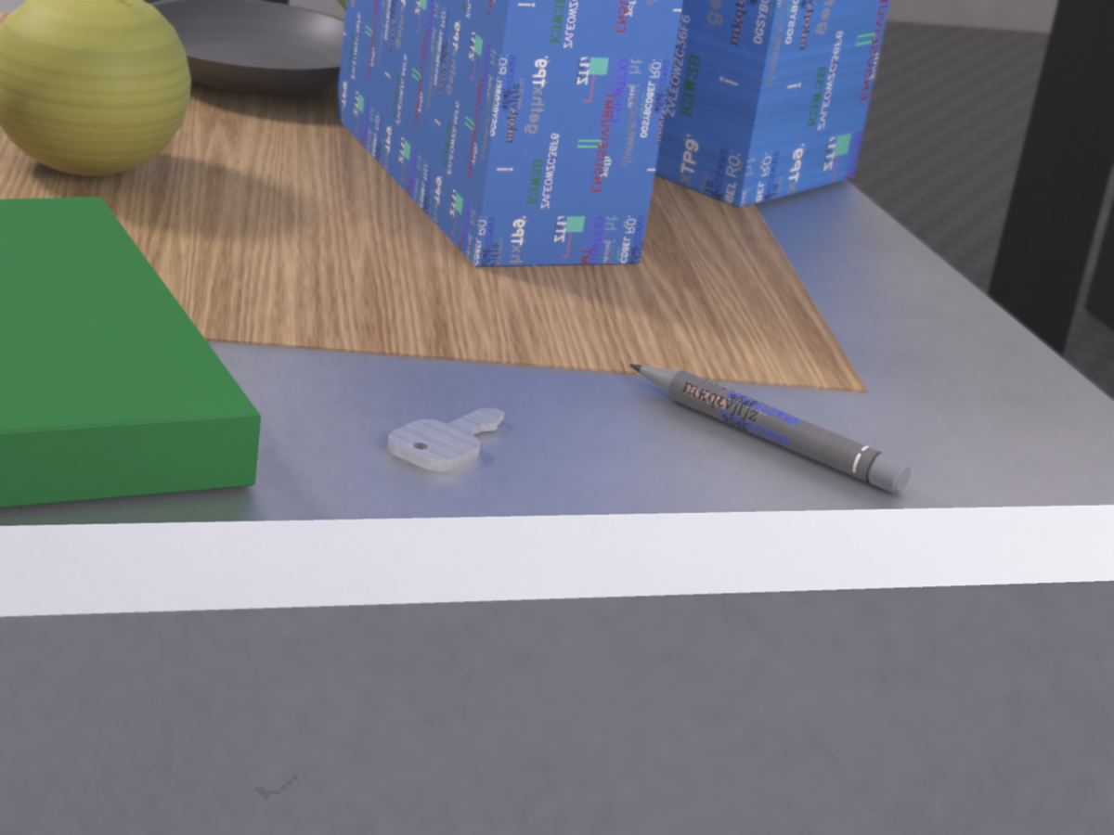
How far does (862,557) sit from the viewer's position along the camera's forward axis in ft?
0.851

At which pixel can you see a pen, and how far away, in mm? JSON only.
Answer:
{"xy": [781, 428], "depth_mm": 570}

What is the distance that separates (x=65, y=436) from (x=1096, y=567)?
283 millimetres

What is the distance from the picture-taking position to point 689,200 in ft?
2.494

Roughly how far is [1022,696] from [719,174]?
0.510 meters

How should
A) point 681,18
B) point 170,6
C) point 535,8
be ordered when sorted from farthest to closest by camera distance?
point 170,6, point 681,18, point 535,8

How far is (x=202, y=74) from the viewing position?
78.4 centimetres

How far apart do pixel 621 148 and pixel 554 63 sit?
0.039 meters

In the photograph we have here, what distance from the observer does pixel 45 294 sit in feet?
1.794

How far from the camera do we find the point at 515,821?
0.827 ft

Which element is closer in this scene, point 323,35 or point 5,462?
point 5,462

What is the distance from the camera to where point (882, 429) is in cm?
59.6

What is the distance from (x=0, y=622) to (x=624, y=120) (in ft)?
1.531

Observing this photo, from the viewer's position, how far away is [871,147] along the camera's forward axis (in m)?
3.524

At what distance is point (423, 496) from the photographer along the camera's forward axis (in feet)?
1.698

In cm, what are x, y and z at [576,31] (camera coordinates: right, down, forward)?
(0.6, -12.1, 64.3)

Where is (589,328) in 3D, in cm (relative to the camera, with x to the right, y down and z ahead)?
(1.0, -2.7, 63.3)

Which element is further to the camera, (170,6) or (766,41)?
(170,6)
